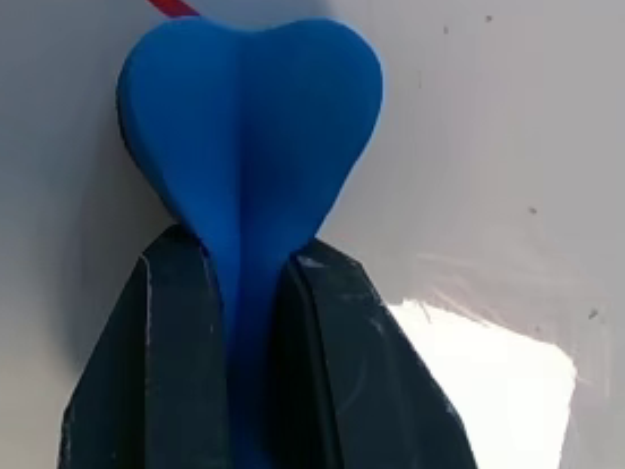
(1) In the actual world, the spot at pixel 481,390 is how far from the spot at pixel 297,109?
Solution: 65 mm
(2) In the actual world, the spot at pixel 474,220 is how far from the spot at pixel 497,354?
Solution: 24 mm
(3) In the actual world, the spot at pixel 512,402 is how far from the spot at pixel 261,286?
Solution: 62 mm
(4) What depth does the camera see the spot at pixel 297,109 at?
Solution: 116 mm
